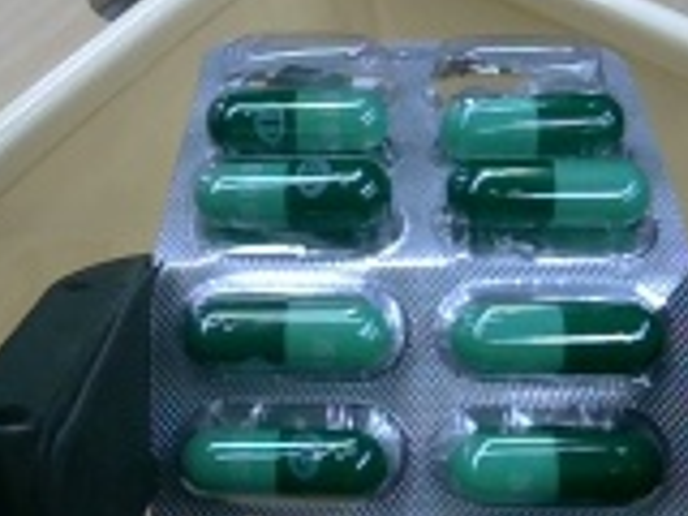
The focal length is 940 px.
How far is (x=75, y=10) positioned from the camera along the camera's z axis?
415 millimetres

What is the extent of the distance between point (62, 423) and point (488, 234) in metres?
0.048

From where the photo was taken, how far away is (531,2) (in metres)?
0.206

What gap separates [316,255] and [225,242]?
10 mm

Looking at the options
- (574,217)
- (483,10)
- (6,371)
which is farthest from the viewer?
(483,10)

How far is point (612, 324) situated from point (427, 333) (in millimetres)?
18

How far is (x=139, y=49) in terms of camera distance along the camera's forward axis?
0.191m

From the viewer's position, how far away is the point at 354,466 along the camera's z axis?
0.092 meters

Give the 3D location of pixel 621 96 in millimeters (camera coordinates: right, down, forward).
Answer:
(36, -21, 123)

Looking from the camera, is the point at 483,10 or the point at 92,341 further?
the point at 483,10

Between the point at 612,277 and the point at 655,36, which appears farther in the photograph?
the point at 655,36

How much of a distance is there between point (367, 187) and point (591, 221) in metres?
0.024

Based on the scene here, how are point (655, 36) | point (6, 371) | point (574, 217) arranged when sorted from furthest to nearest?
point (655, 36), point (574, 217), point (6, 371)

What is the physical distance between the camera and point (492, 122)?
0.110 meters

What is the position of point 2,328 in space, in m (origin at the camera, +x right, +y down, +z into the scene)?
(-0.071, 0.015, 0.193)

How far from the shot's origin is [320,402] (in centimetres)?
9.5

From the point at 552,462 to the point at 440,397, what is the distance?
1.3 centimetres

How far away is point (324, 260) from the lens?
0.097 m

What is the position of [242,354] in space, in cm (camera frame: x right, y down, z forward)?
(-1.0, 1.0, 9.4)

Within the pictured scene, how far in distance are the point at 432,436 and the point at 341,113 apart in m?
0.040

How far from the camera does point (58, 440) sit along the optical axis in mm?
70

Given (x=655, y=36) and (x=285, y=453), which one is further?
(x=655, y=36)

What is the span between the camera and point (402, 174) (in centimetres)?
11.0
